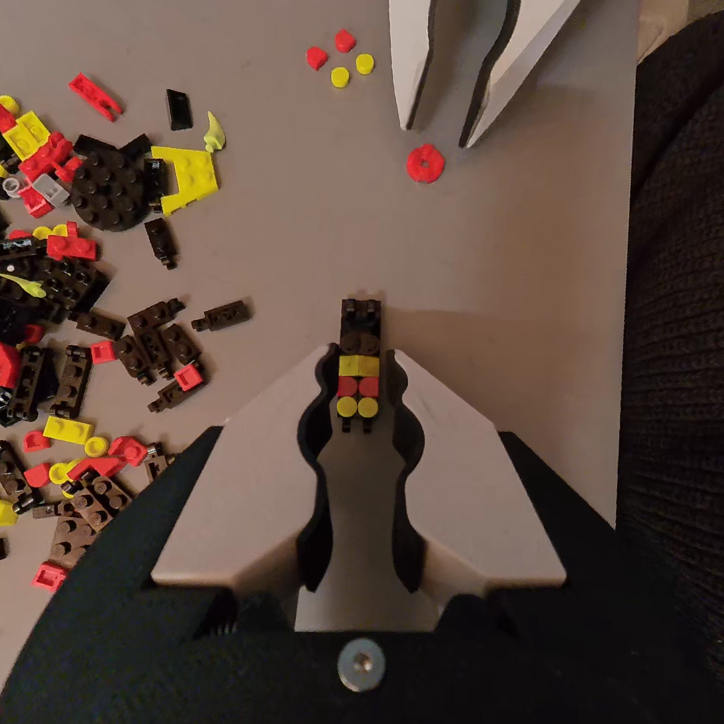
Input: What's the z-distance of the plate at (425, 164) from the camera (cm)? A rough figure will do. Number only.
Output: 18
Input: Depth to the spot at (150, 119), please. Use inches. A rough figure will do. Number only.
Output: 7
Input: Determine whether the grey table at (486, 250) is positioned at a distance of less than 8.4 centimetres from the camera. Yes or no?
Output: no
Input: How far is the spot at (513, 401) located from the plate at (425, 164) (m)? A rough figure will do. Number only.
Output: 0.11
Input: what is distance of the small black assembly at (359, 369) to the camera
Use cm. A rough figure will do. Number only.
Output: 15
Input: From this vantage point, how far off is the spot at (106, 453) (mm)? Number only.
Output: 157
